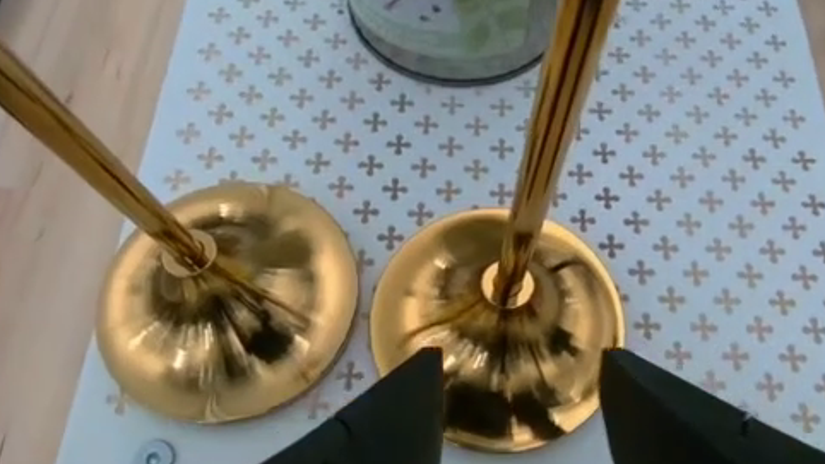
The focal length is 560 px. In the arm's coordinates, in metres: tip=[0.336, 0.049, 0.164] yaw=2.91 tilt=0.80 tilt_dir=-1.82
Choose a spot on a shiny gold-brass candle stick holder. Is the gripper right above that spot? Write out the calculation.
Shiny gold-brass candle stick holder: pixel (228, 293)
Where the gripper would land: (516, 408)
Gap right in the image ≈ -0.068 m
Gap up in the image ≈ 0.024 m
Image right, in the arm's axes = (cos(yaw), sin(yaw)) = (cos(2.91), sin(2.91)) = (-0.973, 0.230)
Image up, in the arm's axes = (-sin(yaw), cos(yaw)) = (-0.230, -0.973)
Move = gap right · image right + gap up · image up = -0.068 · (-0.973, 0.230) + 0.024 · (-0.230, -0.973) = (0.061, -0.039) m
Target = tip + move = (0.336, 0.049) + (0.061, -0.039) = (0.397, 0.010) m
Length of the move = √(0.061² + (-0.039)²) = 0.072 m
Lined up (within 0.02 m)? 0.072 ≥ 0.02, so no
